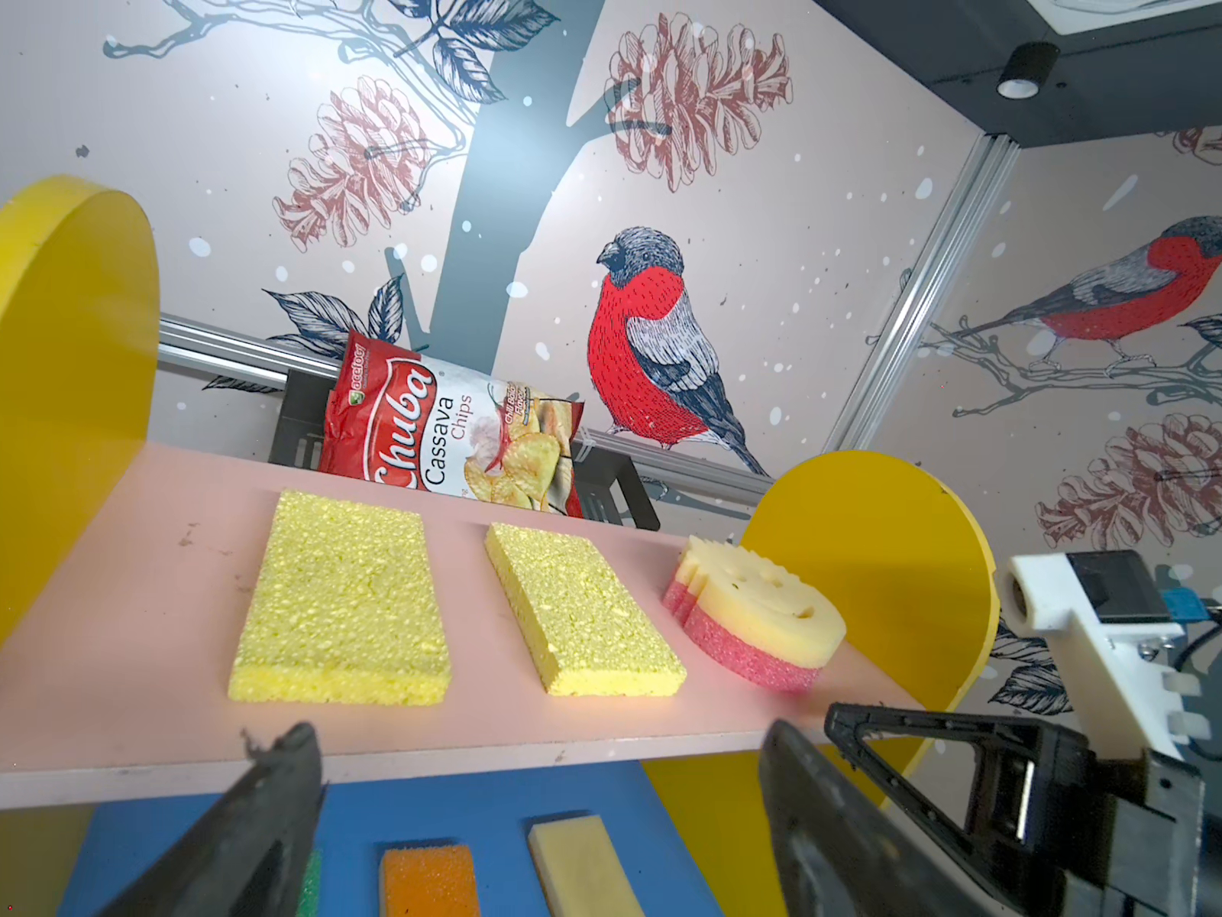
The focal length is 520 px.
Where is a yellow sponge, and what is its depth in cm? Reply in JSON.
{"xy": [344, 632], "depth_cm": 20.0}
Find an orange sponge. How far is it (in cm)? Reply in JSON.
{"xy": [426, 873], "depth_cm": 38.3}
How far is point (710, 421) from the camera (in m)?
0.753
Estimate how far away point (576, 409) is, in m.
0.583
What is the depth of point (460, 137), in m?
0.527
